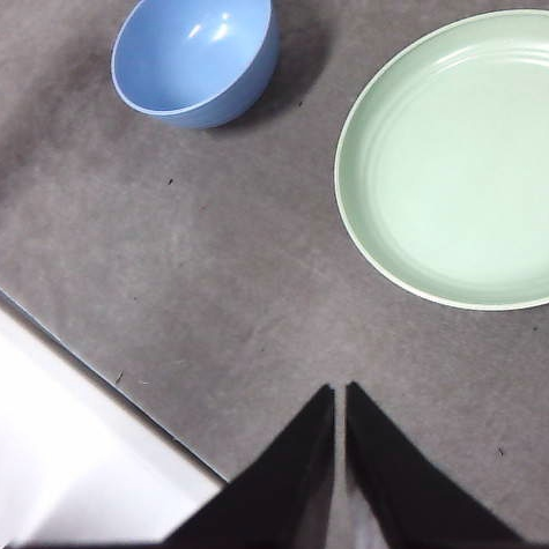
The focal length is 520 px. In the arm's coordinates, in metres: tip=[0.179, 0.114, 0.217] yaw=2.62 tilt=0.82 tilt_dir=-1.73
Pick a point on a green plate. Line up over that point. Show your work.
Green plate: at (511, 153)
Going straight down, the gripper lands at: (461, 452)
Error right in the picture ≈ 0.048 m
Error up in the picture ≈ 0.182 m
Picture right, in the arm's axes = (cos(yaw), sin(yaw)) = (cos(2.62), sin(2.62)) = (-0.867, 0.498)
Picture up, in the arm's axes = (-sin(yaw), cos(yaw)) = (-0.498, -0.867)
Move = error right × picture right + error up × picture up = 0.048 × (-0.867, 0.498) + 0.182 × (-0.498, -0.867) = (-0.132, -0.134) m
Goal = tip + move = (0.179, 0.114) + (-0.132, -0.134) = (0.047, -0.020) m
Distance to move = √((-0.132)² + (-0.134)²) = 0.188 m
Lined up before the move (within 0.02 m)? 0.188 ≥ 0.02, so no
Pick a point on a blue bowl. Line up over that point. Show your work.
Blue bowl: at (193, 60)
Going straight down, the gripper lands at: (461, 452)
Error right in the picture ≈ -0.193 m
Error up in the picture ≈ 0.315 m
Picture right, in the arm's axes = (cos(yaw), sin(yaw)) = (cos(2.62), sin(2.62)) = (-0.867, 0.498)
Picture up, in the arm's axes = (-sin(yaw), cos(yaw)) = (-0.498, -0.867)
Move = error right × picture right + error up × picture up = -0.193 × (-0.867, 0.498) + 0.315 × (-0.498, -0.867) = (0.010, -0.369) m
Goal = tip + move = (0.179, 0.114) + (0.010, -0.369) = (0.189, -0.255) m
Distance to move = √(0.010² + (-0.369)²) = 0.369 m
Lined up before the move (within 0.02 m)? 0.369 ≥ 0.02, so no
